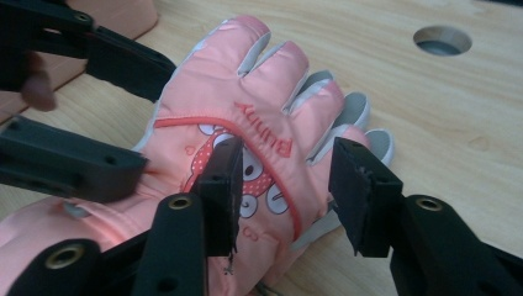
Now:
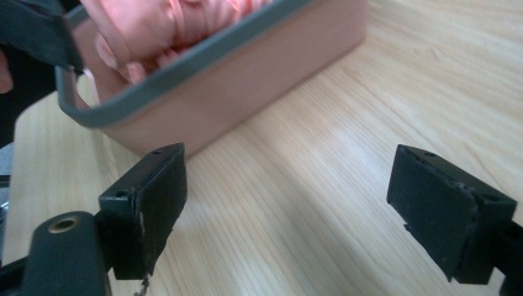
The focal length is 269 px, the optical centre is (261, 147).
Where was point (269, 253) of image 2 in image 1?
hidden
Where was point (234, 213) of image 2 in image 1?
hidden
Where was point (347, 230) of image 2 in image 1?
[125, 140]
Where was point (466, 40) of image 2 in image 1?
[222, 18]
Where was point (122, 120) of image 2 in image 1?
out of view
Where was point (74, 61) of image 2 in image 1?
moved
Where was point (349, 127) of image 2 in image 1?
hidden
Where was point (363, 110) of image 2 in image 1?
hidden
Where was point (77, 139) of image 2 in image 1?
out of view
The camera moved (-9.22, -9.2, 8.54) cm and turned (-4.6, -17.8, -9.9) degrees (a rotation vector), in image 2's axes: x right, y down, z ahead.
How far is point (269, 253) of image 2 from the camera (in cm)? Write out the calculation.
Same point in image 1: hidden, so can't triangulate
Estimated depth ≈ 17.6 cm
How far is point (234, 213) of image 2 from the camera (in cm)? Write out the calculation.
Same point in image 1: hidden, so can't triangulate
Estimated depth ≈ 19.9 cm
